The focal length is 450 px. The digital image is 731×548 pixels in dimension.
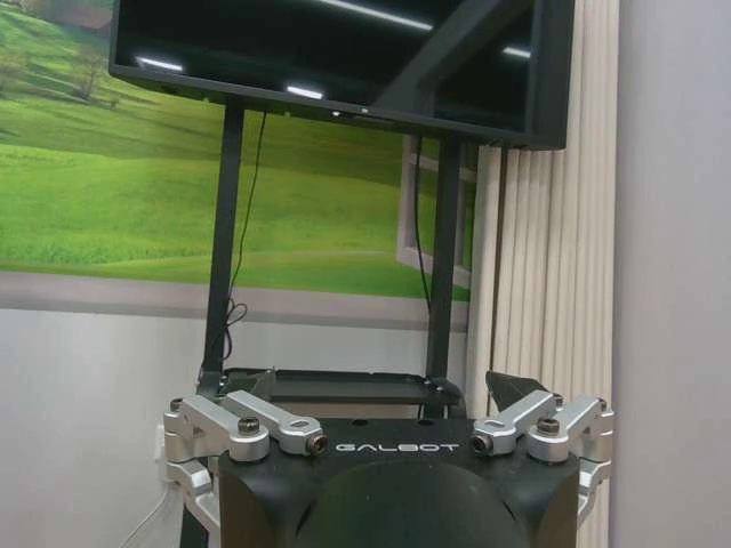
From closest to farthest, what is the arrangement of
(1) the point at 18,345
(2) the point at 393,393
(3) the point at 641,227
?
(2) the point at 393,393 < (1) the point at 18,345 < (3) the point at 641,227

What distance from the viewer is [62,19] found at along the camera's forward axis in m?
1.036

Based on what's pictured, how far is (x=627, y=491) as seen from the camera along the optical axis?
1116 mm

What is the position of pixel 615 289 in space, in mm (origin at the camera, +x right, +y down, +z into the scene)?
(675, 28, 1174)

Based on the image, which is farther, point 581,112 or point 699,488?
point 581,112

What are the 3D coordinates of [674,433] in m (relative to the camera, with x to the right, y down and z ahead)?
(0.712, 0.350, 1.004)

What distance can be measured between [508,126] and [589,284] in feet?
1.504

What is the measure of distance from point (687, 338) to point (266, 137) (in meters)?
1.088

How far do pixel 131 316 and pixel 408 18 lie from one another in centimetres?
92.2

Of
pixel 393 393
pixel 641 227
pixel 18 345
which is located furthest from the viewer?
pixel 641 227

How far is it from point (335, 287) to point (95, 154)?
2.143 feet

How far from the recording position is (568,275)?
1124mm

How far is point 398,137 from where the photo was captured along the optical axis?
119.0 cm

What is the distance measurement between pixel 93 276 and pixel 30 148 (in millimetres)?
324

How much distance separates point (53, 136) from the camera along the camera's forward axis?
3.382 feet

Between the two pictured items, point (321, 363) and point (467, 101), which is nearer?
point (467, 101)

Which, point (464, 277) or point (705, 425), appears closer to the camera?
point (705, 425)

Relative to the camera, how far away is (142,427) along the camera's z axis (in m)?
1.069

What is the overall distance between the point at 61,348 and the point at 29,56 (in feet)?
2.231

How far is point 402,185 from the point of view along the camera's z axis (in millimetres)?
1195

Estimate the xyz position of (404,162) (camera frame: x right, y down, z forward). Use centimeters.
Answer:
(12.1, -31.1, 119.5)

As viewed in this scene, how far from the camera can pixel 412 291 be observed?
1.201m

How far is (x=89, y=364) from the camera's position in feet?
3.433
